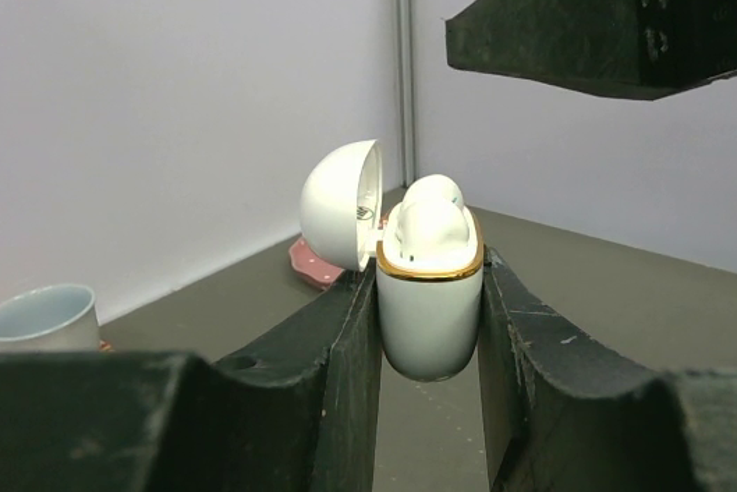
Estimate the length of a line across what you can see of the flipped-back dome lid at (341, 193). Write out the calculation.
Actual size ≈ 2.6 cm
Opposite edges: (341, 147), (341, 268)
Apparent size = 268 − 147 = 121 px
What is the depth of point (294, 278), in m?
0.71
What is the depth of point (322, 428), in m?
0.06
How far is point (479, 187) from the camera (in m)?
0.98
